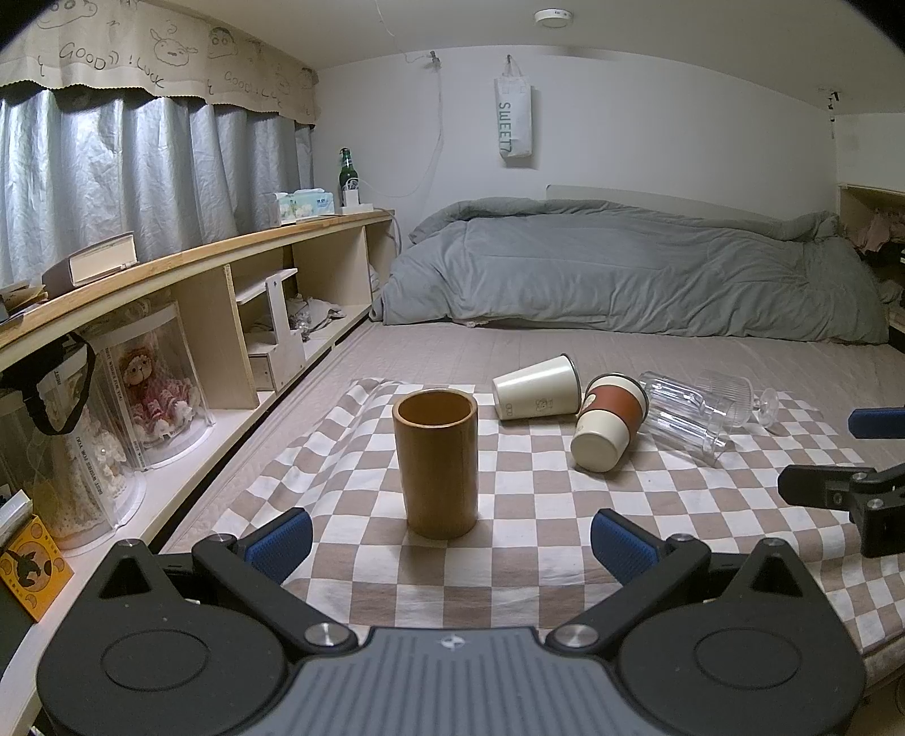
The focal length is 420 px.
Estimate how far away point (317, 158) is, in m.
1.351
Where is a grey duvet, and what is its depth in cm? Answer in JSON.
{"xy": [623, 272], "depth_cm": 111.6}
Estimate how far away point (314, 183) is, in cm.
139.8
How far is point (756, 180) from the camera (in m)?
1.166
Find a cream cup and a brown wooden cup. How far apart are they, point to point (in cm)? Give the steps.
Cream cup: pixel (536, 388), depth: about 53.0 cm
Brown wooden cup: pixel (436, 463), depth: about 33.8 cm
Offset in the image plane: about 13.9 cm
Depth offset = 53.0 - 33.8 = 19.2 cm
Total distance = sqrt(offset in the image plane^2 + depth offset^2) = sqrt(13.9^2 + 19.2^2) = 23.7 cm
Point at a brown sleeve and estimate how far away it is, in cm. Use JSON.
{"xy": [616, 399], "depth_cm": 45.9}
